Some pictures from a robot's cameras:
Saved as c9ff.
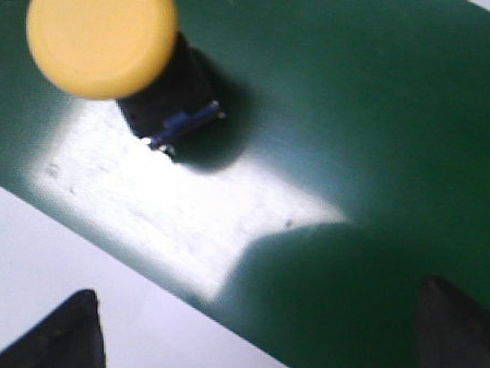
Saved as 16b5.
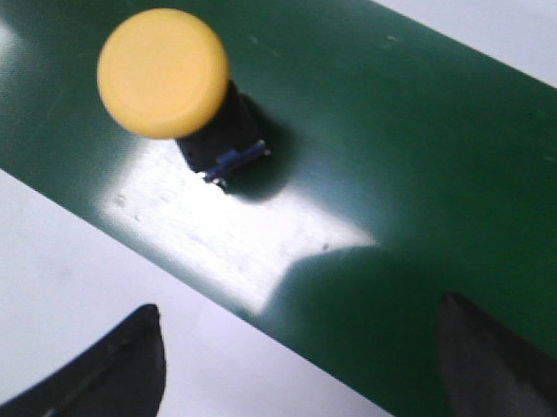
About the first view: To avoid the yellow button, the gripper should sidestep right.
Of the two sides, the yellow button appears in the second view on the left.
